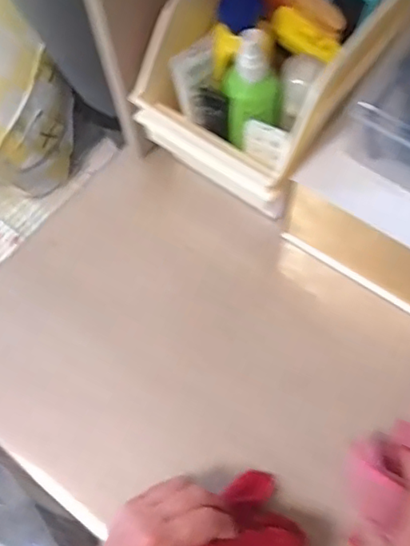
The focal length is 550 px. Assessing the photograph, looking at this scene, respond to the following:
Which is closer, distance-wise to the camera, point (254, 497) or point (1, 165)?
point (254, 497)

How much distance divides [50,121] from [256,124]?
460 millimetres

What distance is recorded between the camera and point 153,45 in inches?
18.45

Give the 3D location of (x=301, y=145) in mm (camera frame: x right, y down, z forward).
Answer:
(79, -102, 448)

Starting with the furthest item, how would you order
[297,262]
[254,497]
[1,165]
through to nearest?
[1,165], [297,262], [254,497]

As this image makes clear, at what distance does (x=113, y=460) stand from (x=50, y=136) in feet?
1.753

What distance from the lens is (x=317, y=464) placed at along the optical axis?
51.0cm

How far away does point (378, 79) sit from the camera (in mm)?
448

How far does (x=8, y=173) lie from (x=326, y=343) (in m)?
0.543

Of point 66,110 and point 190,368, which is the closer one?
point 190,368

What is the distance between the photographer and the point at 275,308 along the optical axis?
54.7 cm

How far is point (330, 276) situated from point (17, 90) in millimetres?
495

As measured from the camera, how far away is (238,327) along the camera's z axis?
545 mm

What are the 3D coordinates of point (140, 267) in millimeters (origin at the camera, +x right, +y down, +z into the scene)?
(-61, -5, 527)

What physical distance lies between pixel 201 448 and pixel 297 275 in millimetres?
194

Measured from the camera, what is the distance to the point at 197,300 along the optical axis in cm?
53.7

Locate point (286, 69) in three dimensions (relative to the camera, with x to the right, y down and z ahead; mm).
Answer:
(67, -164, 451)

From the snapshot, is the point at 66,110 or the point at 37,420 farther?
the point at 66,110

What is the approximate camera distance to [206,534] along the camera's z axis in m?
0.369

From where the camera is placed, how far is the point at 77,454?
0.498 m

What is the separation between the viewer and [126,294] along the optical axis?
0.524 meters

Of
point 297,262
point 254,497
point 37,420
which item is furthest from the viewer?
point 297,262

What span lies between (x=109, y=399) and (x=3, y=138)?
17.46 inches
